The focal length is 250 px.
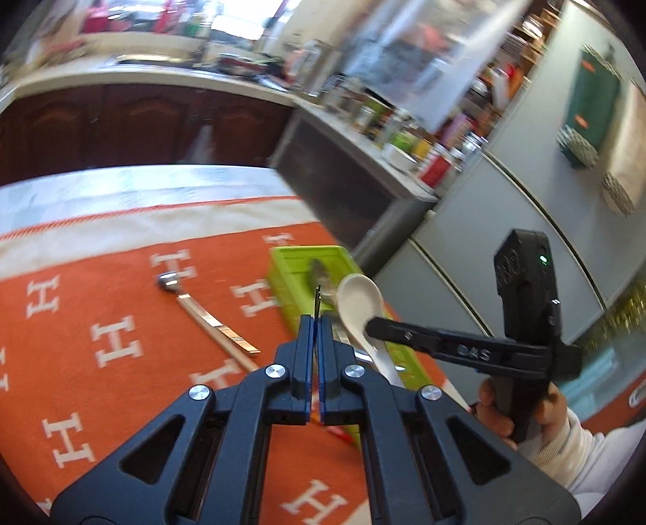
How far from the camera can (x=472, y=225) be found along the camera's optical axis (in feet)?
1.87

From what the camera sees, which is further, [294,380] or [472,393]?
[472,393]

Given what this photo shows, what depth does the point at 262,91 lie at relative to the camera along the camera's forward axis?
78.4cm

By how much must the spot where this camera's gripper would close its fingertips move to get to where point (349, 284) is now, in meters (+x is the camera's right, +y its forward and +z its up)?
(0.027, 0.070, 0.011)

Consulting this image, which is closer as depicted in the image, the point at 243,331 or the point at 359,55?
the point at 243,331

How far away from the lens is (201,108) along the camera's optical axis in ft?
2.29

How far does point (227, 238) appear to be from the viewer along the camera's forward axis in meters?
0.34

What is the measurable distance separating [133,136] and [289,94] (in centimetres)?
67.9

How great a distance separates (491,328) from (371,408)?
688mm

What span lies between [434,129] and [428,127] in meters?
0.03

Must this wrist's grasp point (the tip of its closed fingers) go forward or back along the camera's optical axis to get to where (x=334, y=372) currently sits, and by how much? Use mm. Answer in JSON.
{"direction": "back", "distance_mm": 51}

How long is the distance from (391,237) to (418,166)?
0.28 m

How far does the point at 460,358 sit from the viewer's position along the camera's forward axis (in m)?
0.12

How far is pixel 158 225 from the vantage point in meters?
0.29

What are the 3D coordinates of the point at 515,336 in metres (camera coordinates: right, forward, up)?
(0.156, 0.141, -0.064)

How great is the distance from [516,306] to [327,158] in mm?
819

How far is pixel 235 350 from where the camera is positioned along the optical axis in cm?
23.0

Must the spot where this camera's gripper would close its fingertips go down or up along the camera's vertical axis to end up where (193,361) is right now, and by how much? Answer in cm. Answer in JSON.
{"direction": "down", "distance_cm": 6.6}

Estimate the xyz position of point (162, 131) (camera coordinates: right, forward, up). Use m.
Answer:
(-0.526, 0.657, 0.423)

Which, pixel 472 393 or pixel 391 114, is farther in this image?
pixel 391 114

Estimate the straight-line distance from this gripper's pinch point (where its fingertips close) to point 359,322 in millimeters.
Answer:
80

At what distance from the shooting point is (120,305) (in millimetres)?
192

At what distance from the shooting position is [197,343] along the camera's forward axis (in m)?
0.21

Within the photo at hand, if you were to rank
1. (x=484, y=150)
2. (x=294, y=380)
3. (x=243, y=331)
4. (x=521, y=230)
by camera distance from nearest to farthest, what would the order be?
(x=294, y=380), (x=521, y=230), (x=243, y=331), (x=484, y=150)

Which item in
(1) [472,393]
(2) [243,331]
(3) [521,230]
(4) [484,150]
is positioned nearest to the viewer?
(3) [521,230]

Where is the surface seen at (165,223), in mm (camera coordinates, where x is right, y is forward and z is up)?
(-205, 294, 42)

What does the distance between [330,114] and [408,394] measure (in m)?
1.10
